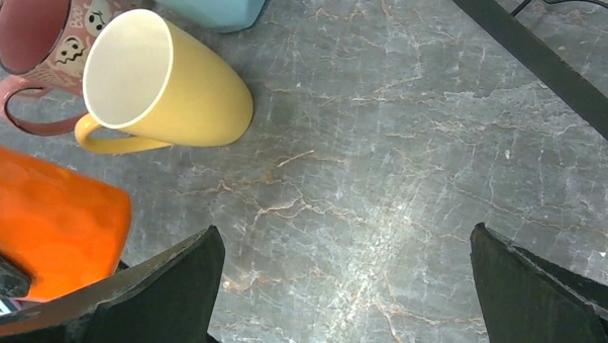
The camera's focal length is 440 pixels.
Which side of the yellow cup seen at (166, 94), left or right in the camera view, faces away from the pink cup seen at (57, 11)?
right
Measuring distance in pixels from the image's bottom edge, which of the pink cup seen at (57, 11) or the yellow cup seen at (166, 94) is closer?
the yellow cup
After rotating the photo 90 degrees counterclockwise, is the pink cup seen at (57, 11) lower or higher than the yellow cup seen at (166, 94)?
lower
